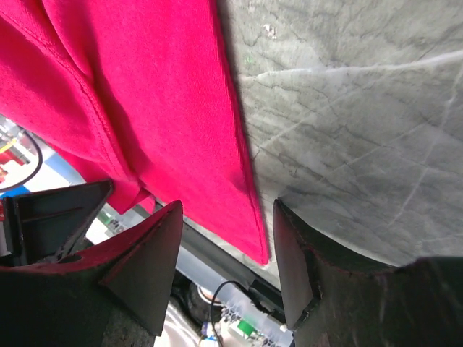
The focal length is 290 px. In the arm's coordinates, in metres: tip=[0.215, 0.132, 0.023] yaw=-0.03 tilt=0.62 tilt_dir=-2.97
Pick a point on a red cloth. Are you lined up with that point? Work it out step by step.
Red cloth: at (123, 83)
Going straight down, the gripper lands at: (239, 191)
Error right in the picture ≈ -0.074 m
Error up in the picture ≈ 0.038 m
Picture right, in the arm's axes = (cos(yaw), sin(yaw)) = (cos(-0.03), sin(-0.03)) = (1.000, -0.030)
Picture up, in the arm's axes = (-sin(yaw), cos(yaw)) = (0.030, 1.000)
Move = error right × picture right + error up × picture up = -0.074 × (1.000, -0.030) + 0.038 × (0.030, 1.000) = (-0.073, 0.040) m
New position = tip + move = (0.215, 0.132) + (-0.073, 0.040) = (0.142, 0.172) m
Distance to move = √((-0.073)² + 0.040²) = 0.083 m
Lined up (within 0.02 m)? 0.083 ≥ 0.02, so no
